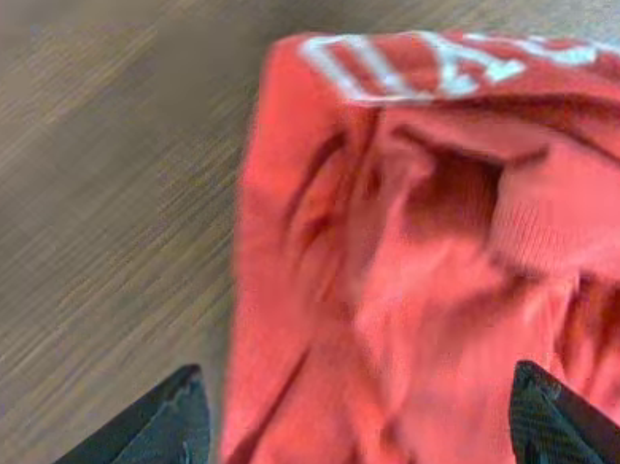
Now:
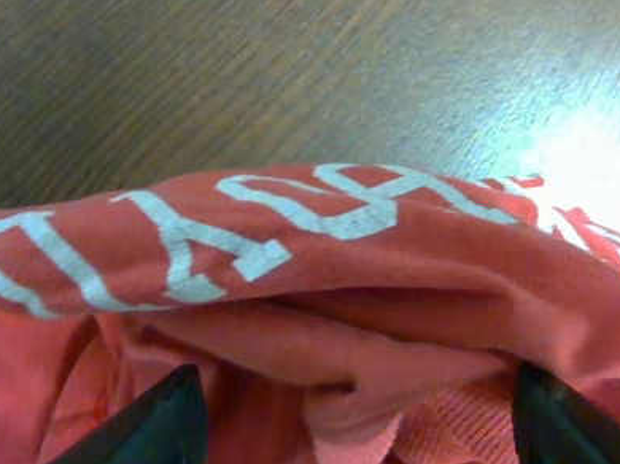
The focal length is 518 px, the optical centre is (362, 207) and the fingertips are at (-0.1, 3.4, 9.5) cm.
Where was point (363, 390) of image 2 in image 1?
[550, 161]
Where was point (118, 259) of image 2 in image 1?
[411, 62]
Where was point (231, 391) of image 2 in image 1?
[441, 182]
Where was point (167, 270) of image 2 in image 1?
[443, 71]
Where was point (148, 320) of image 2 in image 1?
[407, 115]
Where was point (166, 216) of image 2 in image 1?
[442, 43]
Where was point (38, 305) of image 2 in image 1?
[356, 85]
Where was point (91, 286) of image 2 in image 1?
[391, 77]
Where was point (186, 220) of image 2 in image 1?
[455, 45]
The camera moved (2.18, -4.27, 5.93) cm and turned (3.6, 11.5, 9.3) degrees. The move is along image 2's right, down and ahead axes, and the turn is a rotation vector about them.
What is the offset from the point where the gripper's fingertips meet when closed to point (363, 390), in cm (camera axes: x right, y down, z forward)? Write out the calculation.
In image 1: (550, 161)
Lens distortion: small
Corrected for the turn = (550, 161) rotated by (-3.6, -11.5, -9.3) degrees = (432, 175)
Shift in y = 175 − 390 = -215 px
Pixels from centre = 175 − 207 = -32 px
Depth = (focal length × move down − pixels from centre × move ahead) / shift = (518 × (-4.27) − (-32) × 5.93) / (-215) = (-2211.86 − (-189.76)) / (-215) = -2022.1 / (-215) = 9.4 cm
Right of the camera = (x − centre x) × depth / focal length = (363 − 362) × 9.4 / 518 = 0.0 cm
Down from the camera = (y − centre y) × depth / focal length = (390 − 207) × 9.4 / 518 = 3.3 cm
Offset = (right, down, depth) − fingertips = (0.0, 3.3, 9.4) − (-0.1, 3.4, 9.5) = (0.1, -0.1, -0.1) cm
Would closing now pinch that exact spot? yes
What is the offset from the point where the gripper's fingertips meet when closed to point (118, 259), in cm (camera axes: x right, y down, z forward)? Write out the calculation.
In image 1: (411, 62)
Lens distortion: small
Corrected for the turn = (411, 62) rotated by (-3.6, -11.5, -9.3) degrees = (286, 98)
Shift in x = 286 − 118 = 168 px
Pixels from centre = 286 − 362 = -76 px
Depth = (focal length × move right − pixels from centre × move ahead) / shift = (518 × 2.18 − (-76) × 5.93) / 168 = (1129.24 − (-450.68)) / 168 = 1579.92 / 168 = 9.4 cm
Right of the camera = (x − centre x) × depth / focal length = (118 − 362) × 9.4 / 518 = -4.4 cm
Down from the camera = (y − centre y) × depth / focal length = (259 − 207) × 9.4 / 518 = 0.9 cm
Offset = (right, down, depth) − fingertips = (-4.4, 0.9, 9.4) − (-0.1, 3.4, 9.5) = (-4.3, -2.5, -0.1) cm
Would closing now pinch that exact spot? no
